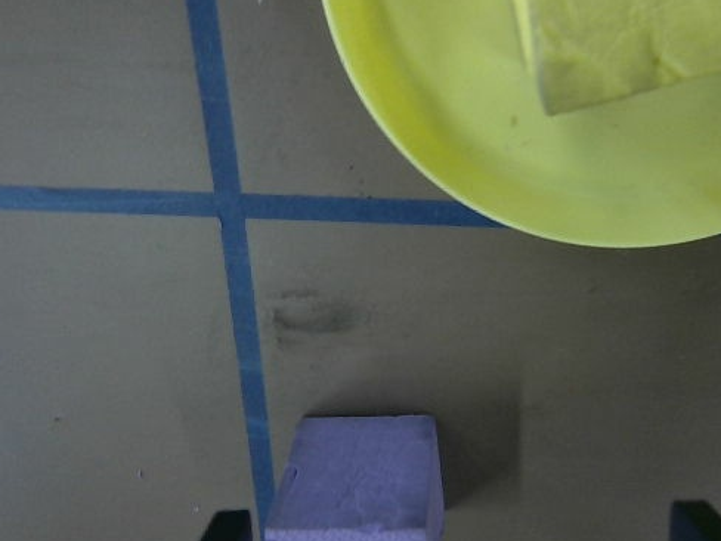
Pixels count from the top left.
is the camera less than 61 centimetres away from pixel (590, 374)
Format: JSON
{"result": true}
